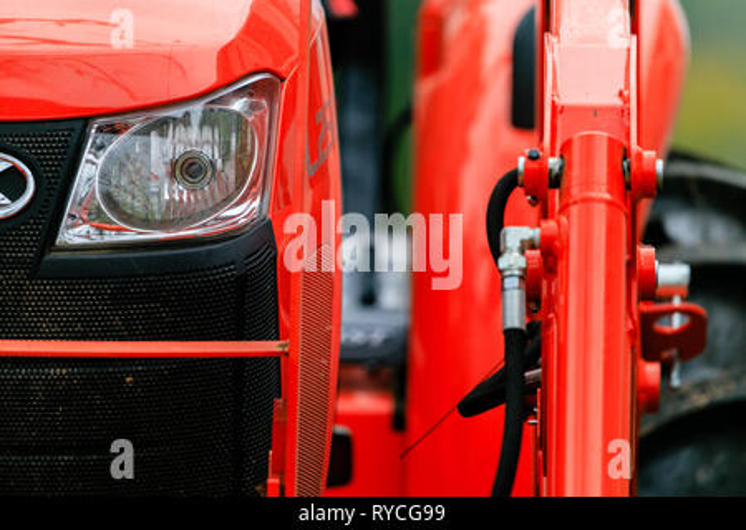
Q1. From this vantage point, how far off is the red metal column at (592, 328)?
A1. 1.47 meters

Q2. From this vantage point, how far off is the hose fitting at (514, 274)?
A2. 1.52 meters

Q3. From this vantage point, how far off is the clear headlight lens at (176, 169)?
A3. 1.59 meters

Q4. From this vantage point, how far off is the hydraulic hose at (511, 348)?
A4. 1.52 meters

